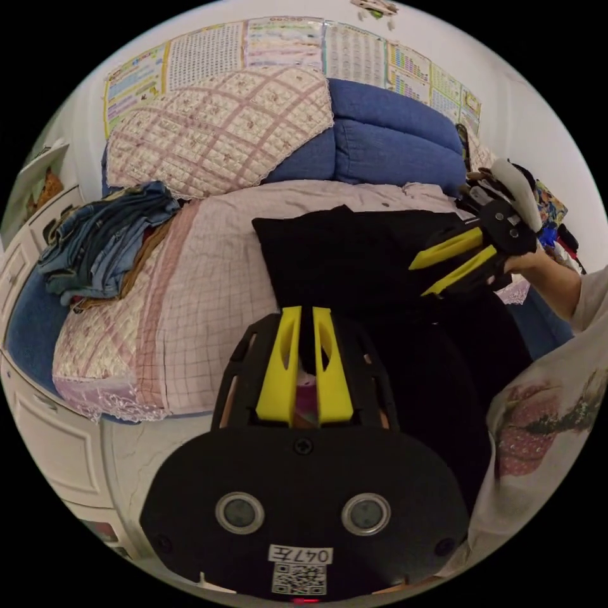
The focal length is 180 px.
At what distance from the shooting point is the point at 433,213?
2.111 feet

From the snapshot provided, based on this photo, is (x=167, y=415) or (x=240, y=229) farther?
(x=240, y=229)

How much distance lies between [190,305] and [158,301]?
0.121 m

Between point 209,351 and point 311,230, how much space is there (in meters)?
0.406

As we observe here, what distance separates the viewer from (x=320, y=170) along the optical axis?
858 mm

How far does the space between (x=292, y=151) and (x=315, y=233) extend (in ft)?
2.175

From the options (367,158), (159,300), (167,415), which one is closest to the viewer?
(167,415)

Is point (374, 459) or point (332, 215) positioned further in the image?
point (332, 215)

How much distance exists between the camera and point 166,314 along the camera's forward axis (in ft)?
1.135

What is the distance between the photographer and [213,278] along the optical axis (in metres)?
0.408

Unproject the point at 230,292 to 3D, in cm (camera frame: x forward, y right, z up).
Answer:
(38.1, -17.5, 4.1)

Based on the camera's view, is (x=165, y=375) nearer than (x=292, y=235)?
Yes

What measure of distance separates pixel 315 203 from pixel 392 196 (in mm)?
516

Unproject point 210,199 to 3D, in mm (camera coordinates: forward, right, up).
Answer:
(739, -503, 576)

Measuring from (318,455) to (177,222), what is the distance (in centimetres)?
93.5

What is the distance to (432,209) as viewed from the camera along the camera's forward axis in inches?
30.88

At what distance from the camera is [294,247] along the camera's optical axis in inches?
16.95

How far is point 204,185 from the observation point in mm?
706

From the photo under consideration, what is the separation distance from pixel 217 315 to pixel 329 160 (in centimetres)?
107.5

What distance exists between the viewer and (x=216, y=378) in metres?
0.289

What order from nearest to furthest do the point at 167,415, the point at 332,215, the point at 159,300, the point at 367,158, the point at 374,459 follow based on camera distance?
the point at 374,459
the point at 167,415
the point at 159,300
the point at 332,215
the point at 367,158

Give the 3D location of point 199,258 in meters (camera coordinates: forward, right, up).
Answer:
(0.458, -0.318, 0.154)

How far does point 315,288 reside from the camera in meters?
0.359
